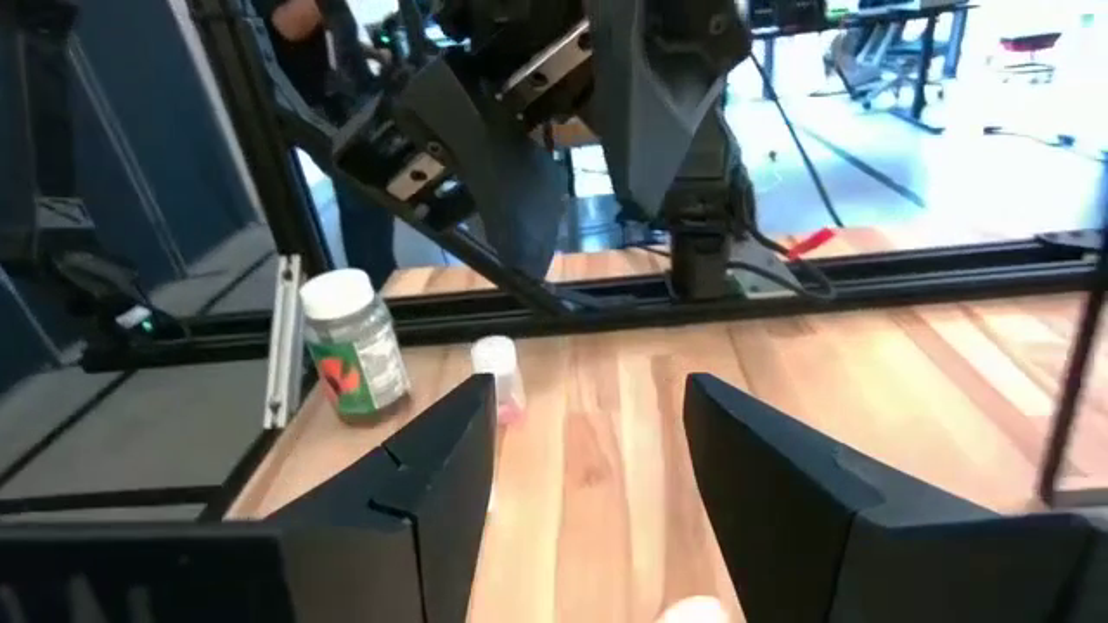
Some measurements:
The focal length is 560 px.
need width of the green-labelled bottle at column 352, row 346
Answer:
2.5 inches
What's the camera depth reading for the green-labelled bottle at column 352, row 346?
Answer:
16.2 inches
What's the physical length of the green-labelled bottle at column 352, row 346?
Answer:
4.4 inches
